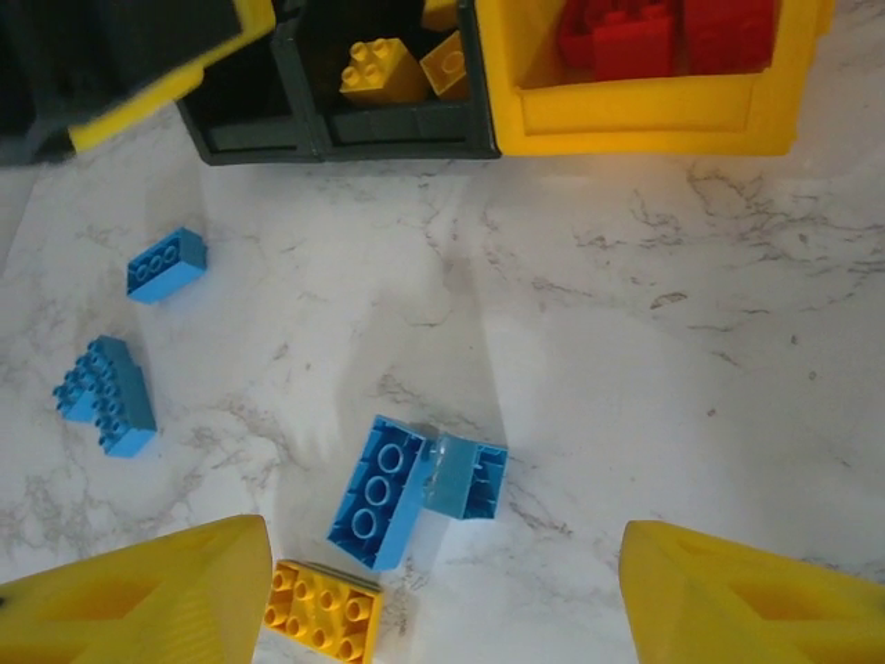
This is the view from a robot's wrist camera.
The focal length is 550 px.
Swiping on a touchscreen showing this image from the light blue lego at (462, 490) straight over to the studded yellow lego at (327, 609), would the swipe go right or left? Left.
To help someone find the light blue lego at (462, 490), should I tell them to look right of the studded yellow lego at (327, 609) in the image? Yes.
